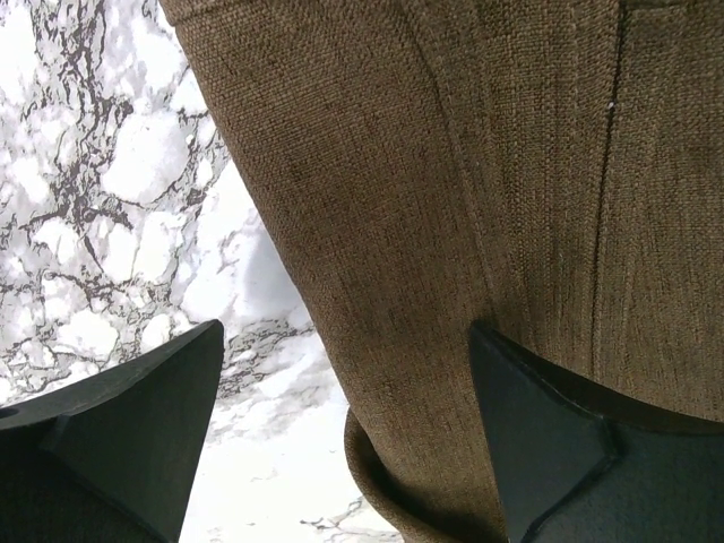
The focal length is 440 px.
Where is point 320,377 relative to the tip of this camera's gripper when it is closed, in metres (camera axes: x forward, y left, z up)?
(0.032, 0.012, -0.022)

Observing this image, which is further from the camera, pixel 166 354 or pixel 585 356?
pixel 585 356

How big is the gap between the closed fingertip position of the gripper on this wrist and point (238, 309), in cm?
4.8

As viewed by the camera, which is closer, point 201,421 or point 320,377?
point 201,421

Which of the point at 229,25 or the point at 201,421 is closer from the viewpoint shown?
the point at 229,25

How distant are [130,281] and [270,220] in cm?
8.6

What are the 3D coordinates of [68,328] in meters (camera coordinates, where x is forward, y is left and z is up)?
(0.194, 0.132, -0.023)

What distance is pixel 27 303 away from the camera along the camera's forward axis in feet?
0.63

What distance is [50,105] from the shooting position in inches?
5.58

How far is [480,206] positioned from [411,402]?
7.2cm

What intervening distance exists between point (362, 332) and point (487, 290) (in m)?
0.04

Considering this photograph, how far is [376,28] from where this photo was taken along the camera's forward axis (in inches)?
3.88

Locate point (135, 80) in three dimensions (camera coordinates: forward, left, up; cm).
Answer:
(13.3, 7.0, 5.9)

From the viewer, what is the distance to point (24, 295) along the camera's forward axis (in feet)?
0.62

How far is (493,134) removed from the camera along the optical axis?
11.1cm

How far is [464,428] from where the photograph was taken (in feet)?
0.53

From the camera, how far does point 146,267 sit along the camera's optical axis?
168 mm

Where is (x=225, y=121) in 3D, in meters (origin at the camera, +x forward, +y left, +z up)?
(0.110, 0.035, 0.039)

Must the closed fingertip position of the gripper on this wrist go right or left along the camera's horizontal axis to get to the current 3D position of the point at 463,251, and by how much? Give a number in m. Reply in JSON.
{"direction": "right", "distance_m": 0.035}

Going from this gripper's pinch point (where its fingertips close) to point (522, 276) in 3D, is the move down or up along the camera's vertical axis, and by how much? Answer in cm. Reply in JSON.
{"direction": "up", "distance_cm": 1.9}

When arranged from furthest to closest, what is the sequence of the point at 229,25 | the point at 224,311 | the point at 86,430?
the point at 224,311
the point at 229,25
the point at 86,430

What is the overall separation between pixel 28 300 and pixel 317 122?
0.536ft

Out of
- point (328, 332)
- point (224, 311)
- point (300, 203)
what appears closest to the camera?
point (300, 203)

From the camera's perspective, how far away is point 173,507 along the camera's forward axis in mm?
110

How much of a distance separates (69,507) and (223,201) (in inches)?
3.90

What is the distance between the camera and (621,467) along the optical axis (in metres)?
0.06

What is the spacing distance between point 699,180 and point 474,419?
0.10 meters
